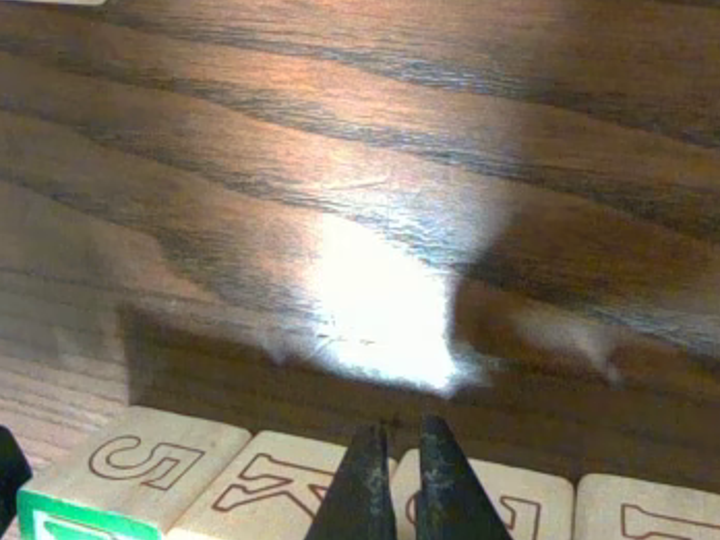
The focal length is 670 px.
Q1. Do you think point (547,499) or point (137,214) is closer to the camera?
A1. Point (547,499)

Q2. Can you tell how far point (615,394) is from the camera? Roughly is fine.
A2. About 11 centimetres

Q3. How far does point (336,483) lie from the point of view of this shot? Roughly is fine.
A3. About 8 centimetres

Q4. Find which of point (400,377) and point (690,301) lies farther from the camera.
A4. Point (400,377)

Q5. Distance of point (294,65) from the lens? Roughly is fine.
A5. About 11 centimetres

Q6. Distance from point (547,499) to point (615,394)? Roughly is fine.
A6. About 2 centimetres

